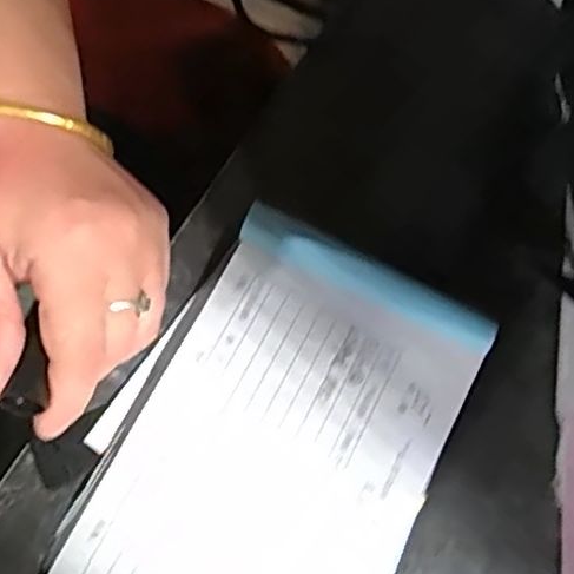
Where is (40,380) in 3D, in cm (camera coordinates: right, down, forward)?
(-8.3, 3.2, 25.4)

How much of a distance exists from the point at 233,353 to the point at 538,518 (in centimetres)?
16.0

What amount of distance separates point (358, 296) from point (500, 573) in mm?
138

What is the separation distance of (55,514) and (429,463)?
0.552 feet

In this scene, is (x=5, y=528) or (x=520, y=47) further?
(x=520, y=47)

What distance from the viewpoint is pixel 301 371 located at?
13.80 inches

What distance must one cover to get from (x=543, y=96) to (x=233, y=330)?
0.717 feet

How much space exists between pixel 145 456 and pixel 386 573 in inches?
4.63

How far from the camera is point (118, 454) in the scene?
1.111 feet

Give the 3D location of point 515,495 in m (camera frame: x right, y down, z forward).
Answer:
(0.107, 0.098, 0.351)

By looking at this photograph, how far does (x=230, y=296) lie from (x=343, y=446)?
0.291ft

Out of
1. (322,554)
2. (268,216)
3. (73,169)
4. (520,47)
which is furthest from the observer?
(520,47)

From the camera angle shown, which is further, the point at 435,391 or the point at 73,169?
the point at 435,391

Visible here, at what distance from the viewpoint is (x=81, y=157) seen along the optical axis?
0.275 meters

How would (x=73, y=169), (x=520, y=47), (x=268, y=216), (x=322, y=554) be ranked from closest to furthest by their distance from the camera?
(x=73, y=169)
(x=322, y=554)
(x=268, y=216)
(x=520, y=47)

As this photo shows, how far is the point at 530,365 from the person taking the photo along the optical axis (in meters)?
0.376

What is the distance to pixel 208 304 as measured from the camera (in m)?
0.360

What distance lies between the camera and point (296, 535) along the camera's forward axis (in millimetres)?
329

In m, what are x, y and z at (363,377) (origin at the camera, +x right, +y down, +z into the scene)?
(0.036, 0.043, 0.353)

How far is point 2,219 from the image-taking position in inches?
9.86

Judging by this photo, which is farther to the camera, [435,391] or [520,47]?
[520,47]

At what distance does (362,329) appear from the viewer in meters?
0.357

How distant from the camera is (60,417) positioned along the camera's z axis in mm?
264
